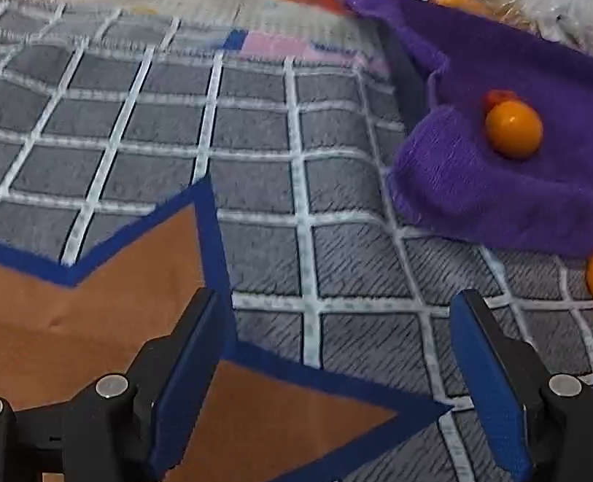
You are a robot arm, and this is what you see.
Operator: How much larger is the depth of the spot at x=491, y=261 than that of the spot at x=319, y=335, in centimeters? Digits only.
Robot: 3.3
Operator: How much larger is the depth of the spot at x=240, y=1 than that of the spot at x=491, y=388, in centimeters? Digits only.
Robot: 22.1
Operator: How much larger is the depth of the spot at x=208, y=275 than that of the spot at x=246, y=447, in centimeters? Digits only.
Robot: 3.5
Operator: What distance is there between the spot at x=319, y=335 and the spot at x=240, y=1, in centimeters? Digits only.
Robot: 26.9
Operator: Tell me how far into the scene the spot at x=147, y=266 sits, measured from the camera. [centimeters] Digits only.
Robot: 15.0
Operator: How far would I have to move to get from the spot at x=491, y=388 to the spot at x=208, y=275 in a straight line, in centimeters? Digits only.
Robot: 10.0
